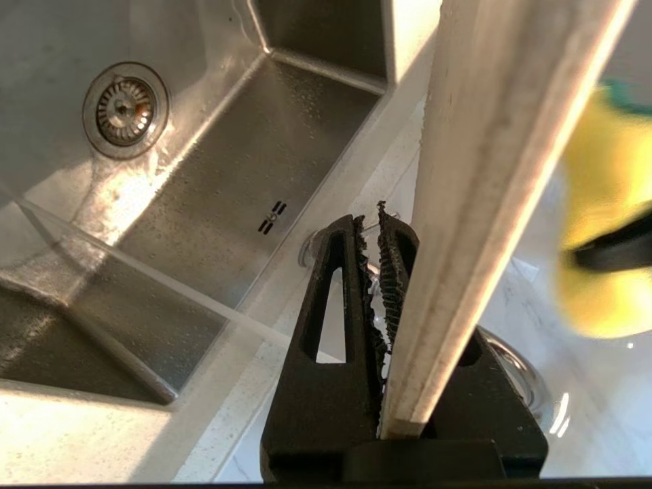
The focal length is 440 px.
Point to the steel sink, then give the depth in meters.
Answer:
[199,170], 0.603 meters

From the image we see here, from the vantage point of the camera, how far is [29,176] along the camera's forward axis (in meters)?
0.453

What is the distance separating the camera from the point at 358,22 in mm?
546

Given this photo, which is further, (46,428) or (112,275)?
(112,275)

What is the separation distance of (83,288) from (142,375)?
0.147m

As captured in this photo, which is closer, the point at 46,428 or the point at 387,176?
the point at 46,428

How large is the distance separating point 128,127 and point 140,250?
15.6 cm

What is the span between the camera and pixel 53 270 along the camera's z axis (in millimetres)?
521

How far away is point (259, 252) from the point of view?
551mm

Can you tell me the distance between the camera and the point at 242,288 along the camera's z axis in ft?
1.759

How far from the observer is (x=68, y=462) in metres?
0.353

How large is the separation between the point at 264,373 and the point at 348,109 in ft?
1.245

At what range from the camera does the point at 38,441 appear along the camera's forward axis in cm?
31.7

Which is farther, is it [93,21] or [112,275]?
[112,275]

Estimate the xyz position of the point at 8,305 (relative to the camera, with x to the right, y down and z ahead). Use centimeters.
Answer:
(-33.6, 6.5, 45.6)

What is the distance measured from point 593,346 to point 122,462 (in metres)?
0.550

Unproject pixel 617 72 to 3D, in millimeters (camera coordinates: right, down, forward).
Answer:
(416, -246, 611)

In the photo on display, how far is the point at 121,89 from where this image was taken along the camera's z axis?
1.641 ft
